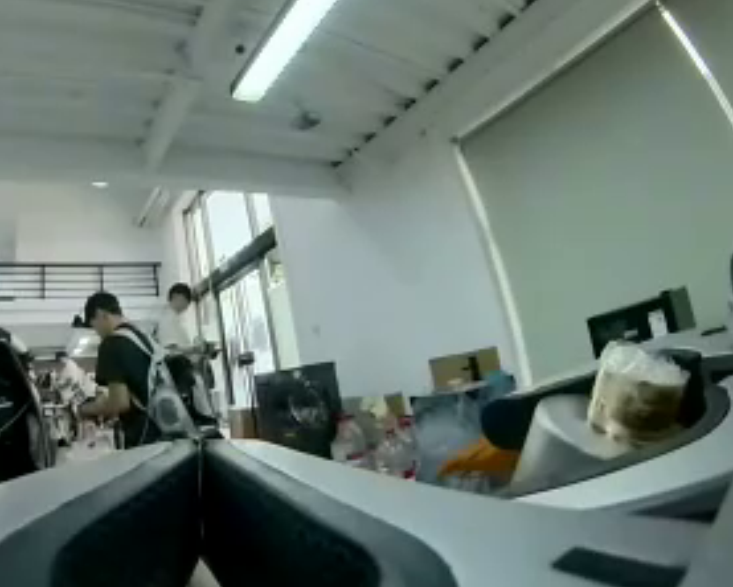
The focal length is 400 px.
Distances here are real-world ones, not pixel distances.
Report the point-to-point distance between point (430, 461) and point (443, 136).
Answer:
2.23 m
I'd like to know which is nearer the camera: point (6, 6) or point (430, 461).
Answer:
point (6, 6)
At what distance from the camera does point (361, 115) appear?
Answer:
2.95 m
